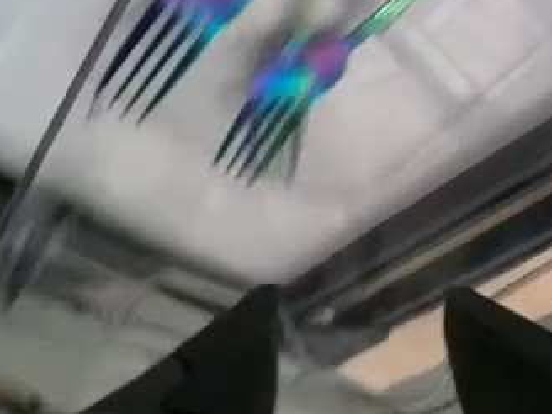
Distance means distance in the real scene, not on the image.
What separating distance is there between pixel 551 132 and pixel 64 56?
0.228 meters

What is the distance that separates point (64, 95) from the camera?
256 mm

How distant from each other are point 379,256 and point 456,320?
0.802 ft

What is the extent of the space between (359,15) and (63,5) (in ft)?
0.389

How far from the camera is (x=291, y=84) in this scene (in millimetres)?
244

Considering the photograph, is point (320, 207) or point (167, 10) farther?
point (320, 207)

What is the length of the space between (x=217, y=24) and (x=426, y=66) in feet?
0.304

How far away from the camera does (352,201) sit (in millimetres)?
306

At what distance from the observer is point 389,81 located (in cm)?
24.6

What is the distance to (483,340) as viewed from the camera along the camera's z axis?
0.085 m

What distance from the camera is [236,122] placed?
0.856ft

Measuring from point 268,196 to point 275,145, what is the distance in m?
0.041

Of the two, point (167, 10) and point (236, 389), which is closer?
point (236, 389)

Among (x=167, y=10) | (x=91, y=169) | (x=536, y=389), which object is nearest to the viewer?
(x=536, y=389)

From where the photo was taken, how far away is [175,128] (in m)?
0.268

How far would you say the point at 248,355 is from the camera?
0.077 meters

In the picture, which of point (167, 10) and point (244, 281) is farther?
point (244, 281)

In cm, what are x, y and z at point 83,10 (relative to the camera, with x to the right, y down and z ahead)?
(-7.7, -7.9, 22.5)

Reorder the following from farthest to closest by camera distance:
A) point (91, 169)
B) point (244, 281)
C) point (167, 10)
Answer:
point (244, 281) → point (91, 169) → point (167, 10)

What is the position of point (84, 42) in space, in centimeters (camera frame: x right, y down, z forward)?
(-8.0, -6.9, 23.7)

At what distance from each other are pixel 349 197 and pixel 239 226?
0.218 ft

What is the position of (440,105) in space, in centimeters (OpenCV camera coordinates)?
(7.9, -4.9, 25.7)

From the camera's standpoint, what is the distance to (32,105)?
0.851ft
